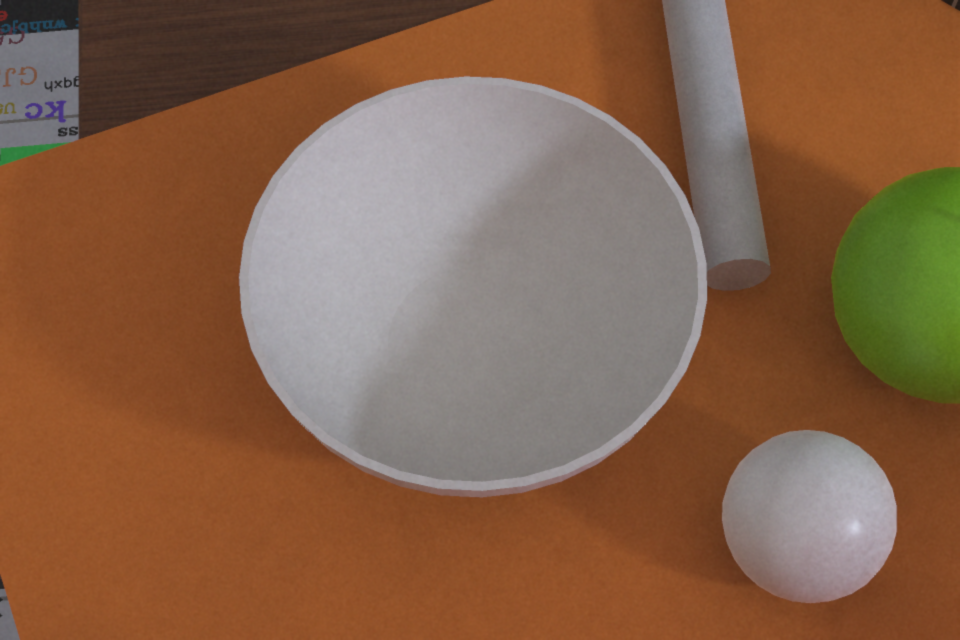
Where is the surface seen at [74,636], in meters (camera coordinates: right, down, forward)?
(-0.137, 0.107, 0.546)

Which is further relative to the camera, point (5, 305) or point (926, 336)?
point (5, 305)

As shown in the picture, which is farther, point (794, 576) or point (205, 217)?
point (205, 217)

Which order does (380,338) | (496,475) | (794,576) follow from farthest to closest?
(380,338) > (496,475) > (794,576)

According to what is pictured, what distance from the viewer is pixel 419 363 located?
0.59 m

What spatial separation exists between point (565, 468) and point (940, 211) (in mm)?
152

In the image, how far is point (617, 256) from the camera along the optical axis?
1.927 feet

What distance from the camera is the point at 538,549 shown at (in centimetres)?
56.0

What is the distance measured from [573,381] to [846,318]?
0.10 meters

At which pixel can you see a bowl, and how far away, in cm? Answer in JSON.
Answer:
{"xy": [473, 285], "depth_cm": 60.1}

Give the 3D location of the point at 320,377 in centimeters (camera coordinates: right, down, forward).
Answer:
(-5.6, 2.0, 56.7)

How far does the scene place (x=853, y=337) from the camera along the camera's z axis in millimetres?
558

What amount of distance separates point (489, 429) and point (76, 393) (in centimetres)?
15.0

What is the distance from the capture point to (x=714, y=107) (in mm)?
611

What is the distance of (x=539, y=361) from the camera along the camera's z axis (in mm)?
588

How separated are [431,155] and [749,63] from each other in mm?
145

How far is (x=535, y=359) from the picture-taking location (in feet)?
1.93

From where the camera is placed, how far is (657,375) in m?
0.55
